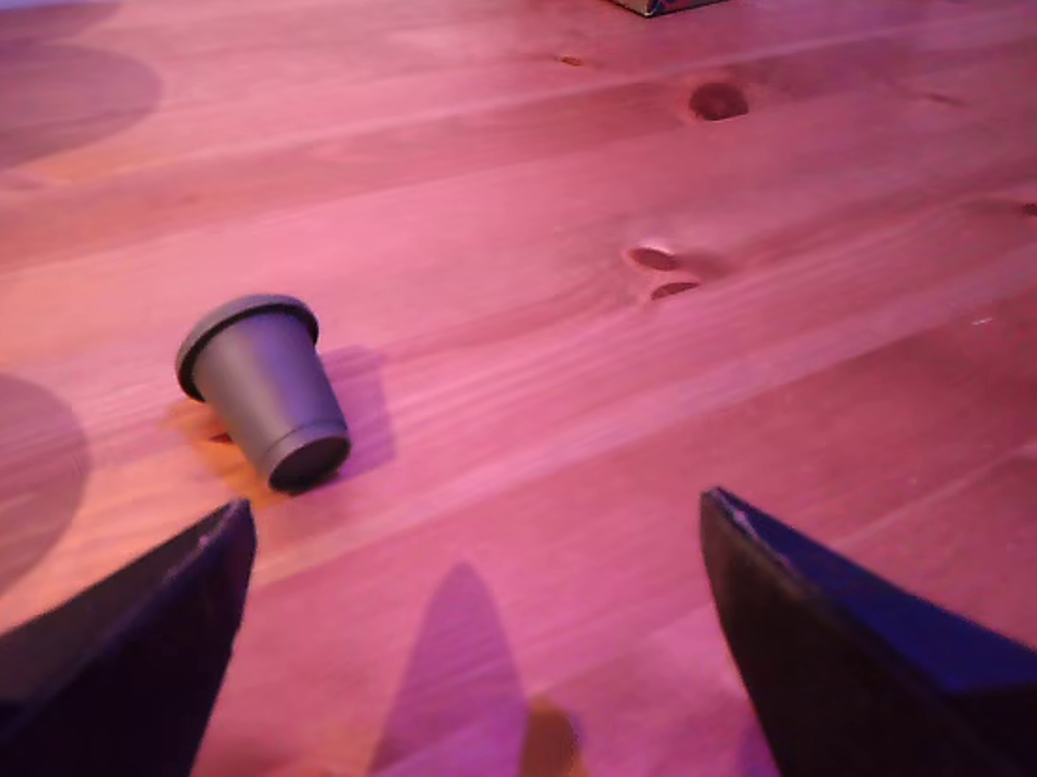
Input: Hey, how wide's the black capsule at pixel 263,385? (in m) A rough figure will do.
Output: Around 0.03 m.
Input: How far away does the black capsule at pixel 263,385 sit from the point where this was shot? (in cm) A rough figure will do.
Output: Around 19 cm.
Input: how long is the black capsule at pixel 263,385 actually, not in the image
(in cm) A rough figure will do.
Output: Around 5 cm.
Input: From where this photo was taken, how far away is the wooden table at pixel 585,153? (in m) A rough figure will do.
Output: Around 0.35 m.
